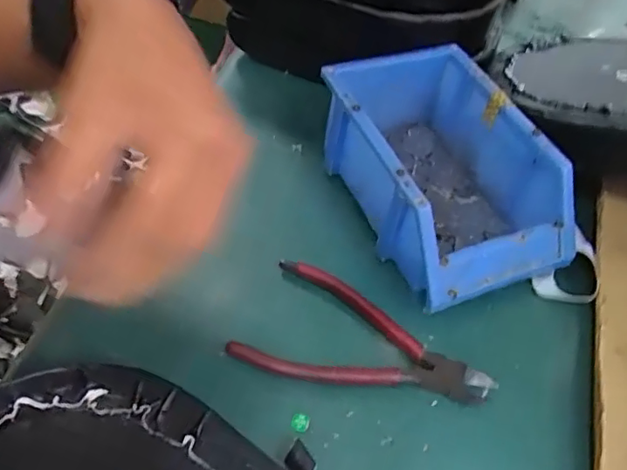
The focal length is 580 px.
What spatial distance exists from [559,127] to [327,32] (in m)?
0.188

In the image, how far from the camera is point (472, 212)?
42.9 centimetres

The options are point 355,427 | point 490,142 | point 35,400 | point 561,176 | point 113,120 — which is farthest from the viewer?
point 490,142

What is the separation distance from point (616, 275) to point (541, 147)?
106 millimetres

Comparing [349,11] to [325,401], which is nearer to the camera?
[325,401]

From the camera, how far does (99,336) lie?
334 mm

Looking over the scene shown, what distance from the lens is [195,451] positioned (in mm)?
261

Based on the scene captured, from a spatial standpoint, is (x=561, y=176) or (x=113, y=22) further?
(x=561, y=176)

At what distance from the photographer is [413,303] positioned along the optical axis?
38.0cm

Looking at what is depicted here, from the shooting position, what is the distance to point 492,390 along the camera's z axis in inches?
13.54

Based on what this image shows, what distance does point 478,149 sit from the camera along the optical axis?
44.0 cm

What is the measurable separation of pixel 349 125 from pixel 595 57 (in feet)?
0.812

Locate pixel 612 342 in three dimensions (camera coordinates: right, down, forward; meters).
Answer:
(0.189, 0.068, 0.364)

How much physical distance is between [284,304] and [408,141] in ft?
0.621

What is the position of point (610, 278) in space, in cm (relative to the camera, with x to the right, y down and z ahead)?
(20.4, 3.0, 39.5)

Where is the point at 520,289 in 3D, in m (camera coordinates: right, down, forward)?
(0.145, 0.038, 0.403)

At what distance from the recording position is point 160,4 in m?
0.256

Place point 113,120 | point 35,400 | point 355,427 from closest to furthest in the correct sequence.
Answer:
point 113,120, point 35,400, point 355,427

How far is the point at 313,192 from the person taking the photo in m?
0.436

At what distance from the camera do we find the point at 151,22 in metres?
0.245

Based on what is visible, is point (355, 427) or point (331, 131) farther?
point (331, 131)

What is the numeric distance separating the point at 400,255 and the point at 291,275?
0.074 meters

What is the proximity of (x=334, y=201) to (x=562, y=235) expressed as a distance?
160 mm
